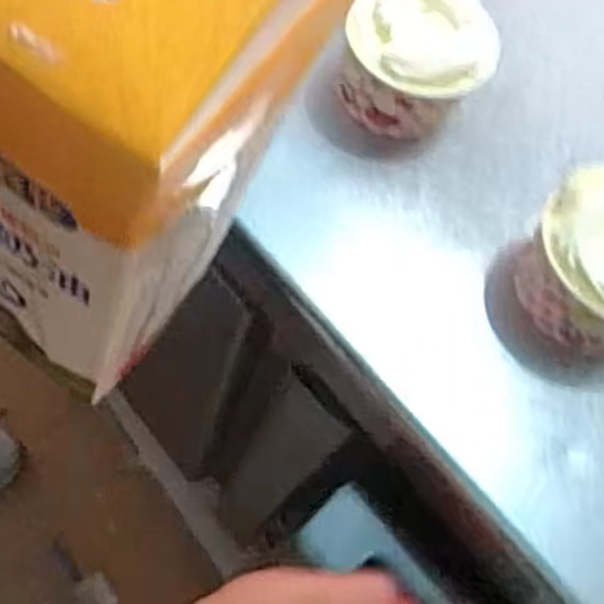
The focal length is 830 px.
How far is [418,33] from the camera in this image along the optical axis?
0.438m

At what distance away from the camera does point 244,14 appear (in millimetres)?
113

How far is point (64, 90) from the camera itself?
117mm

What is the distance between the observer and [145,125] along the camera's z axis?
0.383 ft

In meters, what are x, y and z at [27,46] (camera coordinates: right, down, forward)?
(-0.040, -0.038, 0.116)

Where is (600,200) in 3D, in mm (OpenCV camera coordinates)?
(138, -50, 417)

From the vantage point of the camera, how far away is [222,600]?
39.9 centimetres

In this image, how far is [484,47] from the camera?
441 millimetres

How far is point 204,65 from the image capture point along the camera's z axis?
0.376 feet

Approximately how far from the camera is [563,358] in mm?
453

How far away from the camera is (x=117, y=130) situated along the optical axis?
4.62 inches

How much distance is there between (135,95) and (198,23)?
0.045ft

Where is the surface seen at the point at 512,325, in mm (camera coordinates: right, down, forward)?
(106, 10, 457)
